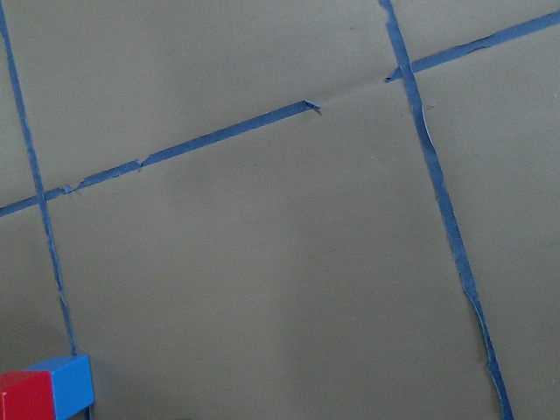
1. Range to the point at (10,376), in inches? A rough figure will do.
approx. 14 inches
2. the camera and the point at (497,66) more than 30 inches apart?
no
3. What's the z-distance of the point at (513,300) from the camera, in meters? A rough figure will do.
approx. 0.32 meters
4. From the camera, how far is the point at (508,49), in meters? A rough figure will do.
approx. 0.33 meters
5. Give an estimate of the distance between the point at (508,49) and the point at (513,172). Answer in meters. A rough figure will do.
approx. 0.10 meters
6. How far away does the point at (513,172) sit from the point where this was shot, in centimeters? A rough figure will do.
approx. 32 centimeters
